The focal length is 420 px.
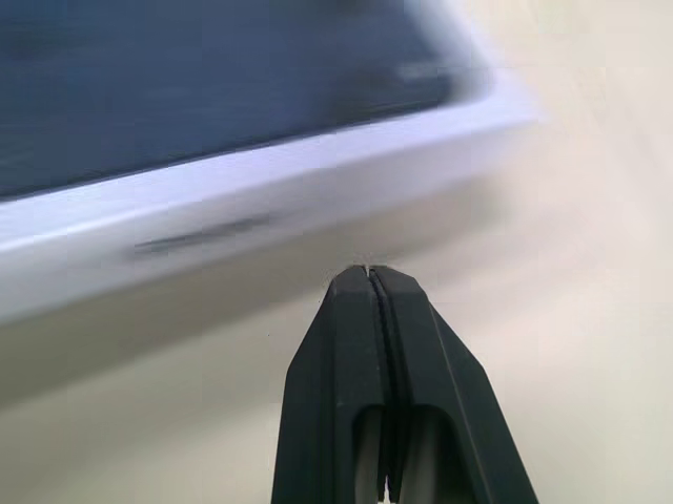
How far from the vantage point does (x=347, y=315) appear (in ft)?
0.24

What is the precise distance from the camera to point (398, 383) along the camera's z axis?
63 mm

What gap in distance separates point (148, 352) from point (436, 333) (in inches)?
3.03

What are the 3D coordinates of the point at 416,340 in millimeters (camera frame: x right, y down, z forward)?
(14, 14, 67)

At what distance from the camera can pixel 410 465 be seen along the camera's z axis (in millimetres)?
63

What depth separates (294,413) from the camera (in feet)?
0.20

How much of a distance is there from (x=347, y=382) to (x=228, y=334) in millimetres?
57

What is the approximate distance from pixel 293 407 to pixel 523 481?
1.29 inches

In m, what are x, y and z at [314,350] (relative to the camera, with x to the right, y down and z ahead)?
(-0.003, 0.016, 0.069)

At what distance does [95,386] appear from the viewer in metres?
0.10

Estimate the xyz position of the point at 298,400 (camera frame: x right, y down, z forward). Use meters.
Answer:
(-0.005, 0.022, 0.062)

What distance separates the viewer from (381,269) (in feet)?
0.29

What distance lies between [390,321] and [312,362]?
15 mm

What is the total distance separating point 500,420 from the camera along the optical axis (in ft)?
0.20

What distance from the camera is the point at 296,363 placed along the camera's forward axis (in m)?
0.07

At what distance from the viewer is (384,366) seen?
6.6 cm
